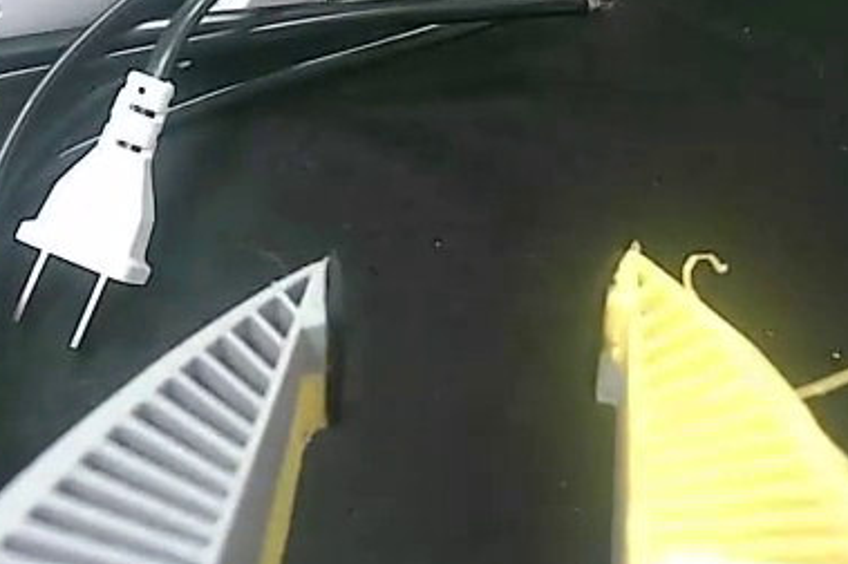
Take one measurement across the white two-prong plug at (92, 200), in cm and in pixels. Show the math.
Actual size ≈ 2.1 cm
Edges: (60, 177), (149, 241)
Size in pixels = √((149 - 60)² + (241 - 177)²) = 110 px
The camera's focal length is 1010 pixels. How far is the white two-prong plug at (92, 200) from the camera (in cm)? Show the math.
Depth = focal length · actual size / size in pixels = 1010 · 2.1 / 110 = 19.3 cm
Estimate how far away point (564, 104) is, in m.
0.246
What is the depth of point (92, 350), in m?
0.196
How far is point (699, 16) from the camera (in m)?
0.268
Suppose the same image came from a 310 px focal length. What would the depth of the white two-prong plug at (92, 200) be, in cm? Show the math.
Depth = focal length · actual size / size in pixels = 310 · 2.1 / 110 = 5.9 cm
